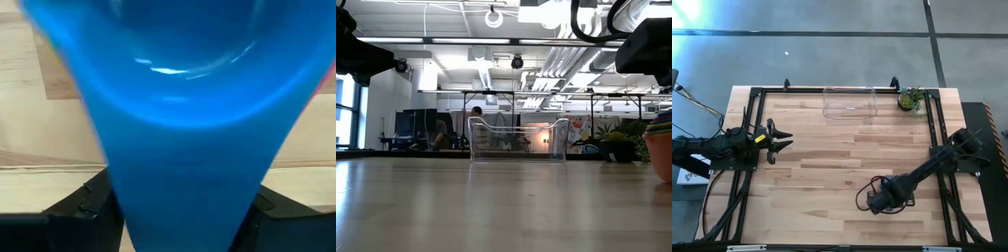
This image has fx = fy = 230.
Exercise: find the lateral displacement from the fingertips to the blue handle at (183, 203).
0.1 cm to the right
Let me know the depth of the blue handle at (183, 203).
6.7 cm
